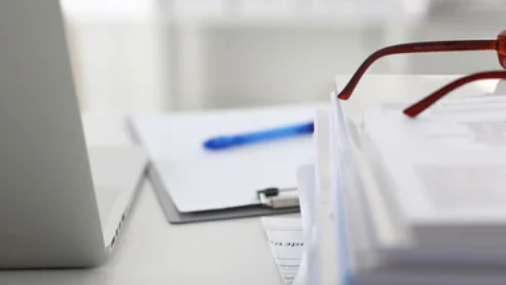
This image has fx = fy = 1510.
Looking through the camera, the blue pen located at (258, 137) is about 129 centimeters away.
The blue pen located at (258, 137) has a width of 1 centimeter.
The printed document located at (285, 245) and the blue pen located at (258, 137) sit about 27 centimeters from each other.
